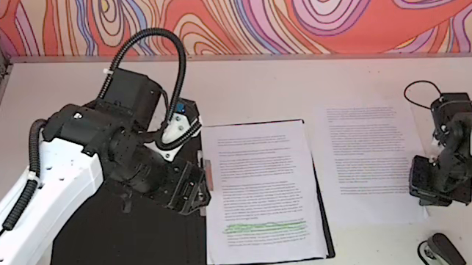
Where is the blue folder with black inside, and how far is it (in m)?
(265, 202), 0.996 m
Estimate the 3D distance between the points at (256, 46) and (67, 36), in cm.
43.4
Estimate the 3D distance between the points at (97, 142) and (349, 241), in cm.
56.0
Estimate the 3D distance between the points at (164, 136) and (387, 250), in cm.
47.0
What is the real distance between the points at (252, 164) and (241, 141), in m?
0.055
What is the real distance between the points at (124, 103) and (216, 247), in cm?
39.6
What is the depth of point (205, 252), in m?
0.926
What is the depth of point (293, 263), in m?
0.916
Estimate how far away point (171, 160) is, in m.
0.716
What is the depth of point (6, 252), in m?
0.456
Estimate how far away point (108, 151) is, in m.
0.566
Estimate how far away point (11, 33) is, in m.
1.219
